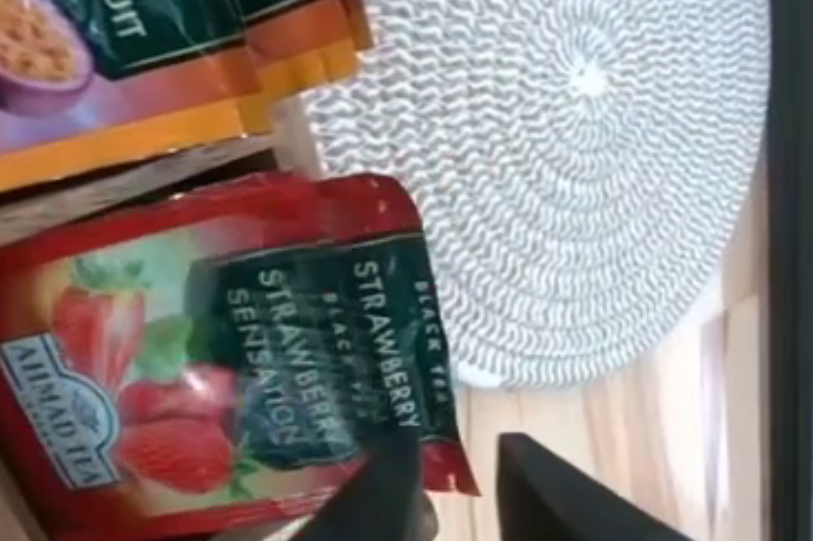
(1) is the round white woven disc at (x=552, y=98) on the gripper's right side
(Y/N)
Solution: Y
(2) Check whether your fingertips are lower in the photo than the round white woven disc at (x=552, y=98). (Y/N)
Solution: Y.
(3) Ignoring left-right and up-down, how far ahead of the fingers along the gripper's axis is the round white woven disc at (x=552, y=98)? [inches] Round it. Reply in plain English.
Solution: Along where the gripper points, the separation between its tips and the round white woven disc at (x=552, y=98) is 5 inches.
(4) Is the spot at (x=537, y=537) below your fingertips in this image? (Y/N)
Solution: Y.
